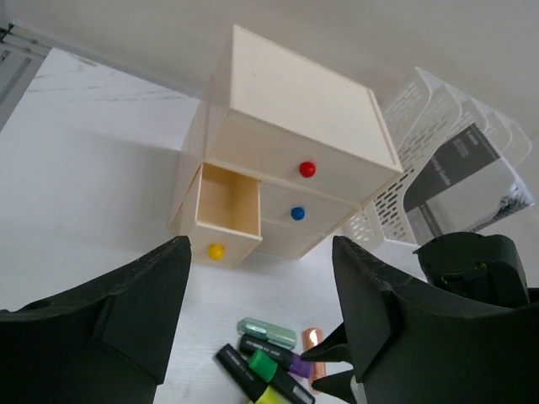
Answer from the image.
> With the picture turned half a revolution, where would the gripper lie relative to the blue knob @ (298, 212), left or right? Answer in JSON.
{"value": "right"}
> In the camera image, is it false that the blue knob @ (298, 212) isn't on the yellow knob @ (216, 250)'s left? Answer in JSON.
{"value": "no"}
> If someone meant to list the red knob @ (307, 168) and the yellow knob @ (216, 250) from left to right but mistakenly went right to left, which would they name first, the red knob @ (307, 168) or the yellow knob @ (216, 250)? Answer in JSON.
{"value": "the red knob"}
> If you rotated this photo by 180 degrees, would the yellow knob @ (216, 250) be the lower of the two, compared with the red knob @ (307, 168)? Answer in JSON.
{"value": "no"}
